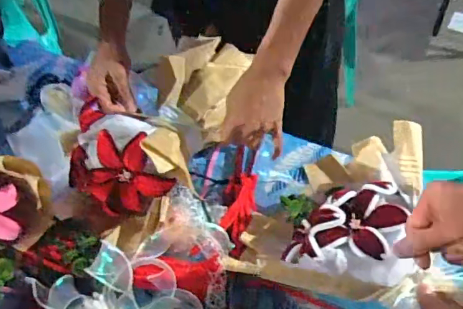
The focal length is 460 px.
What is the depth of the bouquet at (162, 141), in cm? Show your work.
Edge pixels: (69, 168), (251, 64)
Actual size ≈ 31.6 cm
Apparent size = sqrt((251 - 69)^2 + (168 - 64)^2) = 210 px
Depth = focal length * actual size / apparent size = 460 * 31.6 / 210 = 69.2 cm
